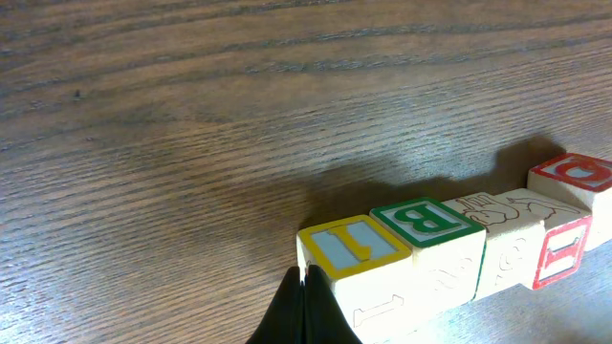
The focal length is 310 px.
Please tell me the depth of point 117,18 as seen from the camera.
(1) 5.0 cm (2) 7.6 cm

(2) 7.6 cm

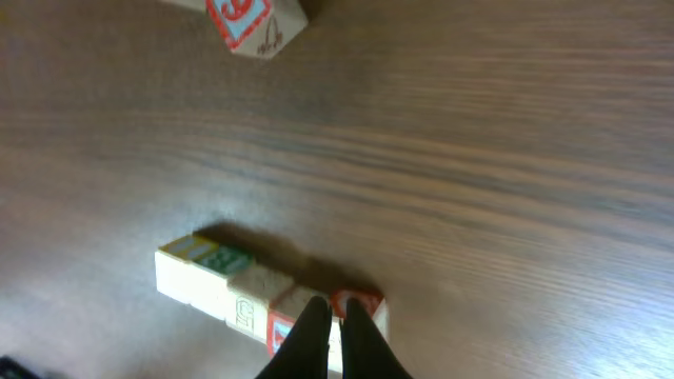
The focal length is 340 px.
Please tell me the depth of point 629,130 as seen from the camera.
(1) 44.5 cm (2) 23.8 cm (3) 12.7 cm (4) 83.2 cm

(3) 12.7 cm

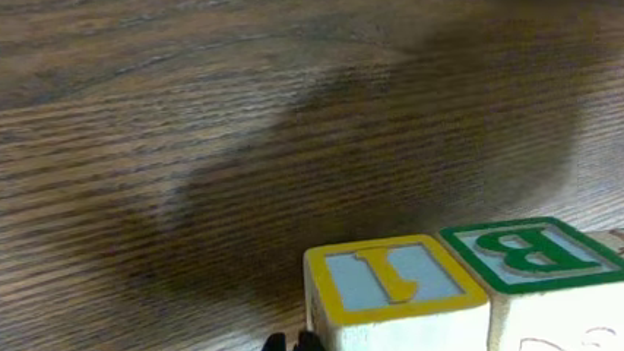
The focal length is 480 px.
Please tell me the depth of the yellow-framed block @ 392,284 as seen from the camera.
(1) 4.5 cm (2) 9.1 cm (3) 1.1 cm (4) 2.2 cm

(2) 9.1 cm

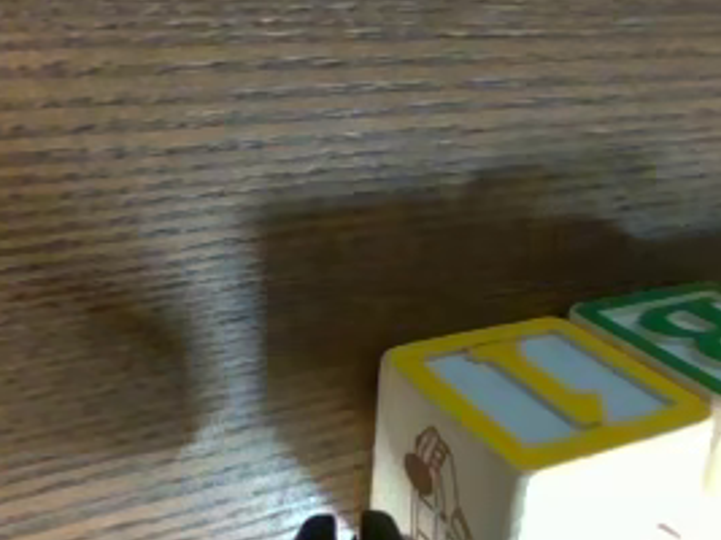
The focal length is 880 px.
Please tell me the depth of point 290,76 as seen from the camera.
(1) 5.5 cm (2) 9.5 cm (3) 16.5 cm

(2) 9.5 cm

